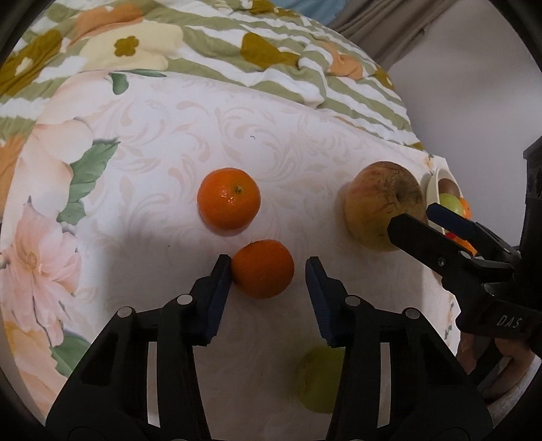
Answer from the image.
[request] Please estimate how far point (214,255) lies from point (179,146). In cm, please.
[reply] 8.0
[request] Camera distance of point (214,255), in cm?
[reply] 12.5
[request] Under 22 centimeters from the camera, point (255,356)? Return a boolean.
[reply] true
